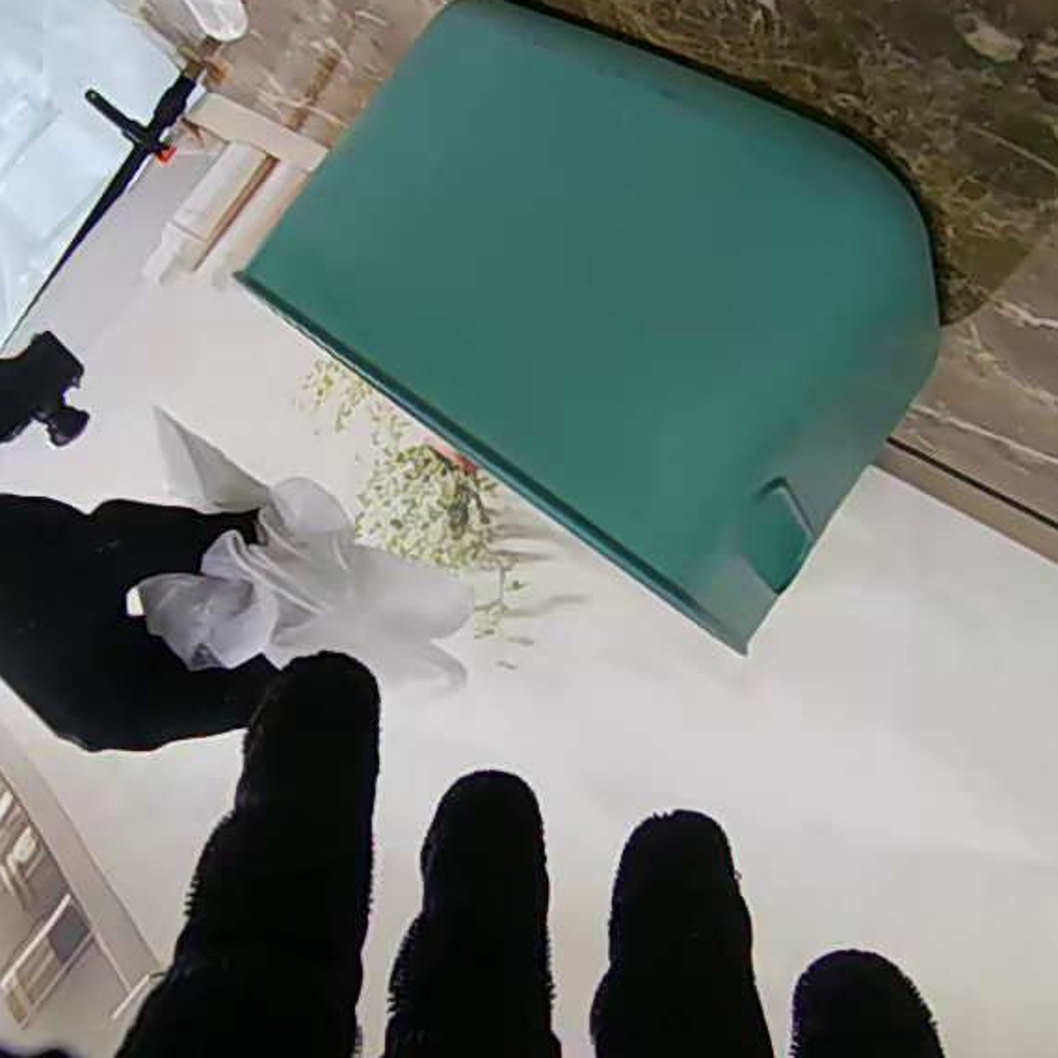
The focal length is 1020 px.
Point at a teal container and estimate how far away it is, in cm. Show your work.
Position in the image: (586, 250)
Endpoints: (487, 469), (756, 96)
Span in the image = sqrt((756 - 487)**2 + (469 - 96)**2) = 460 px
Physical span ~ 14.2 cm
Depth = focal length * physical span / span in the image = 1020 * 14.2 / 460 = 31.5 cm
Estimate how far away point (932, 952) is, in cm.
55.3
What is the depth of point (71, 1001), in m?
0.901
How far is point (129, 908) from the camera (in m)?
0.892
